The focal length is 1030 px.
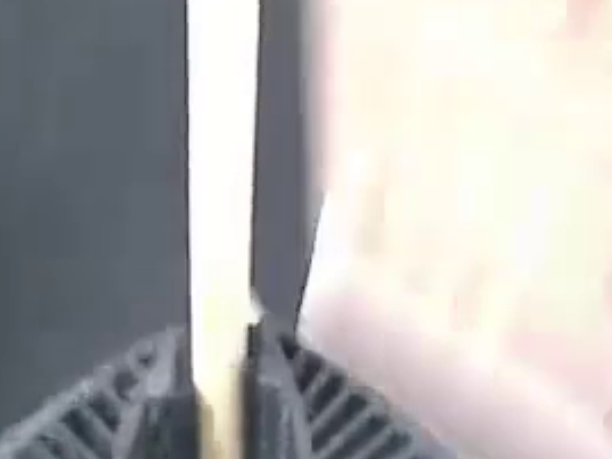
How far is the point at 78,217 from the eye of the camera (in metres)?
0.309

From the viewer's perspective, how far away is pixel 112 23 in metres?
0.336

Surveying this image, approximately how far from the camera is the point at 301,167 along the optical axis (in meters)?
0.318

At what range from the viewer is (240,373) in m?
0.128

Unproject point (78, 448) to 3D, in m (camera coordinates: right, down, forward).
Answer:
(-0.023, 0.022, 0.103)

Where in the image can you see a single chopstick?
[228,17]

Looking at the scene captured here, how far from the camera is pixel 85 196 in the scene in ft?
1.024

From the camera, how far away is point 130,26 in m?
0.336

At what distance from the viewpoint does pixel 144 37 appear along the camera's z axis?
334 mm

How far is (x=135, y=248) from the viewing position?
1.003 feet
